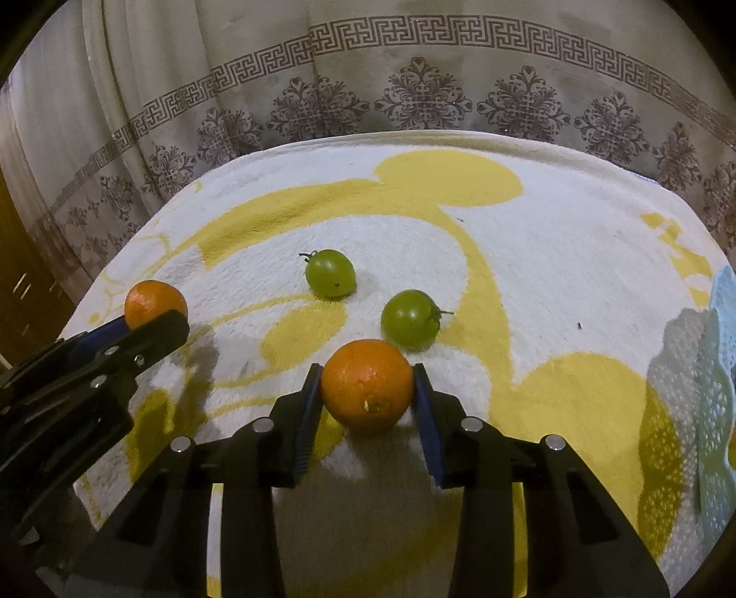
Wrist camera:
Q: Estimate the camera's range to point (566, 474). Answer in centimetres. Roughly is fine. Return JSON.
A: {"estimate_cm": 5}
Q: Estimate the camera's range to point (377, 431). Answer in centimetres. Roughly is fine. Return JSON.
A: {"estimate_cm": 11}
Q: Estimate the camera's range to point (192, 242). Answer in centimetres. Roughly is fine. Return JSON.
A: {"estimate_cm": 24}
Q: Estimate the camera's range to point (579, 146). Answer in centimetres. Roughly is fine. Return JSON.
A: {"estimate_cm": 30}
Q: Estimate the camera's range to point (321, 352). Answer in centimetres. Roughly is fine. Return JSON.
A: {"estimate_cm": 15}
